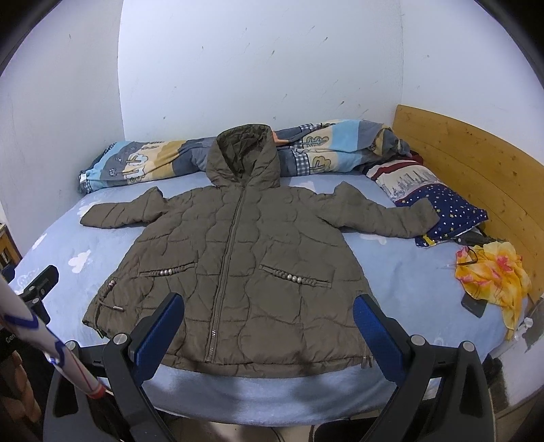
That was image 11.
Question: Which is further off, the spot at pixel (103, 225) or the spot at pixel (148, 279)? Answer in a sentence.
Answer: Of the pair the spot at pixel (103, 225) and the spot at pixel (148, 279), the one farther out is the spot at pixel (103, 225).

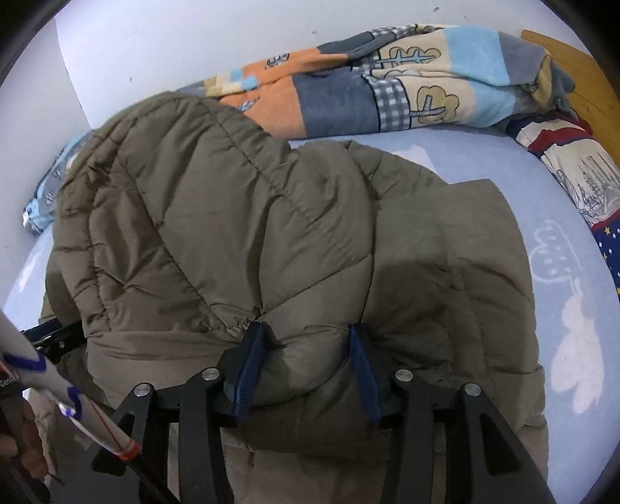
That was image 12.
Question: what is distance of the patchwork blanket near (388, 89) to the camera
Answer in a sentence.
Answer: From the lens, the patchwork blanket near (388, 89) is about 27.3 cm away.

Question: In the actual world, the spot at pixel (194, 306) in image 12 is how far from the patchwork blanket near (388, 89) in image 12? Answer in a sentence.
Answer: The distance separating the spot at pixel (194, 306) in image 12 and the patchwork blanket near (388, 89) in image 12 is roughly 37.9 cm.

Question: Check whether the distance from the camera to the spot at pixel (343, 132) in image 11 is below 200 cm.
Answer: yes

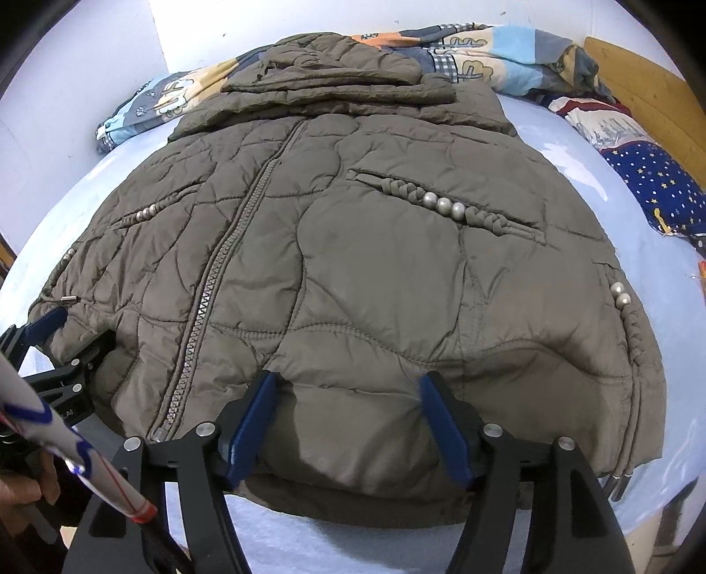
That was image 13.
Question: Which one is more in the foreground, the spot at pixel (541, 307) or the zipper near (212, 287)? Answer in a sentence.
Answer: In the comparison between the spot at pixel (541, 307) and the zipper near (212, 287), the closer to the camera is the spot at pixel (541, 307).

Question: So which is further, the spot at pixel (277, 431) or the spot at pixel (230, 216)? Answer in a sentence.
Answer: Comparing the spot at pixel (277, 431) with the spot at pixel (230, 216), the object at greater depth is the spot at pixel (230, 216).

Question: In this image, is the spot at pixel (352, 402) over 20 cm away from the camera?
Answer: no

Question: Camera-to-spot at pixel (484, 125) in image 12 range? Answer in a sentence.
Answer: The camera is separated from the spot at pixel (484, 125) in image 12 by 29.6 cm.

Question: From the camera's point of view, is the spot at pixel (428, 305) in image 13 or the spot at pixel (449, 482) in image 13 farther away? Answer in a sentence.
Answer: For the spot at pixel (449, 482) in image 13 versus the spot at pixel (428, 305) in image 13, the deeper object is the spot at pixel (428, 305) in image 13.

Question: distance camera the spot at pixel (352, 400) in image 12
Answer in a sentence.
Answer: Relative to the camera, the spot at pixel (352, 400) in image 12 sits at a depth of 9.2 cm.

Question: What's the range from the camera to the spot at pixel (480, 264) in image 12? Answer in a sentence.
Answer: The spot at pixel (480, 264) in image 12 sits 10.7 cm from the camera.

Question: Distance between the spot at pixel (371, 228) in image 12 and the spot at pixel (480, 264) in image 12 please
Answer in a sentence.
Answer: The spot at pixel (480, 264) in image 12 lies at a distance from the spot at pixel (371, 228) in image 12 of about 6.7 cm.

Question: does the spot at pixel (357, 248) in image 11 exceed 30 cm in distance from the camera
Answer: yes

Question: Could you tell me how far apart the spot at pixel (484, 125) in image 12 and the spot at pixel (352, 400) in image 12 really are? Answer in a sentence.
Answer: The actual distance between the spot at pixel (484, 125) in image 12 and the spot at pixel (352, 400) in image 12 is close to 50.1 cm.

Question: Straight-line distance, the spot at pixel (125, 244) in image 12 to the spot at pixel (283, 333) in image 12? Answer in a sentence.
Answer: As the crow flies, the spot at pixel (125, 244) in image 12 to the spot at pixel (283, 333) in image 12 is 10.1 cm.

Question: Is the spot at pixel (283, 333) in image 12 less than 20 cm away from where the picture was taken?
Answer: yes

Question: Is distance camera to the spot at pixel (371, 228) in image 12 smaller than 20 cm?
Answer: yes

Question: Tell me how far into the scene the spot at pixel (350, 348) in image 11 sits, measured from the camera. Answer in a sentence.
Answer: The scene depth at the spot at pixel (350, 348) in image 11 is 25.5 cm.

